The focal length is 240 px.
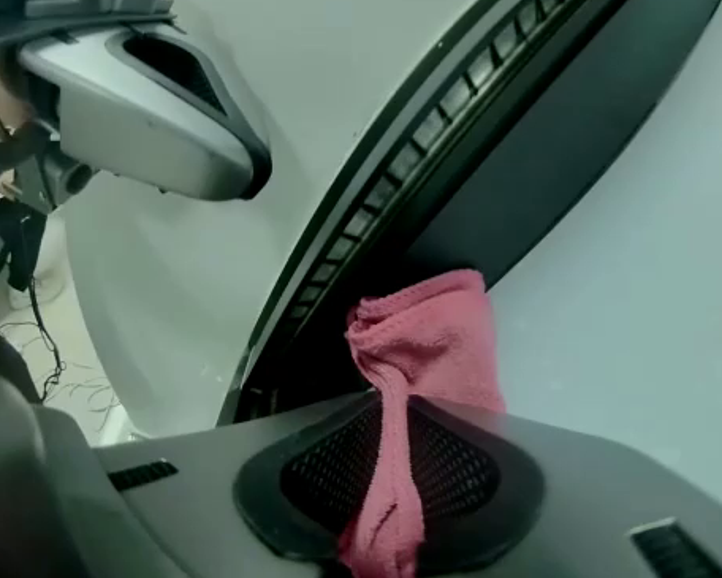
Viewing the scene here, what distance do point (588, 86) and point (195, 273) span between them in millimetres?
326

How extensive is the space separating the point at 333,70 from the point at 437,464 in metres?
0.229

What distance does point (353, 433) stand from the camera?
0.305ft

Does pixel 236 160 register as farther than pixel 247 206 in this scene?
No

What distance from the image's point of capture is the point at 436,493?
0.259 ft

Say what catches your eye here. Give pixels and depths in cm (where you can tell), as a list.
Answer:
- window glass (687, 271)
- pink cloth (426, 342): 11.3 cm

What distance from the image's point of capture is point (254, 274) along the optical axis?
21.9cm

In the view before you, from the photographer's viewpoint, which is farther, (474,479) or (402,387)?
(402,387)

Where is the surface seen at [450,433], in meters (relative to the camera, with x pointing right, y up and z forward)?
(0.031, -0.053, 0.075)

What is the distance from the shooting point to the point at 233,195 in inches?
3.09

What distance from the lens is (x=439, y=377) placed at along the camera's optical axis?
0.371ft

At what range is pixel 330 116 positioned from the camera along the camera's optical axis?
145 millimetres

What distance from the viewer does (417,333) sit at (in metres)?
0.114

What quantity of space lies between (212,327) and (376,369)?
0.233m

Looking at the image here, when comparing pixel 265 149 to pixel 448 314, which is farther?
pixel 448 314

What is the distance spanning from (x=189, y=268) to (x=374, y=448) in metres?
0.242

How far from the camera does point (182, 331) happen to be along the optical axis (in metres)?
0.281

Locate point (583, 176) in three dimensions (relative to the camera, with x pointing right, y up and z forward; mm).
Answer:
(106, 55, 79)
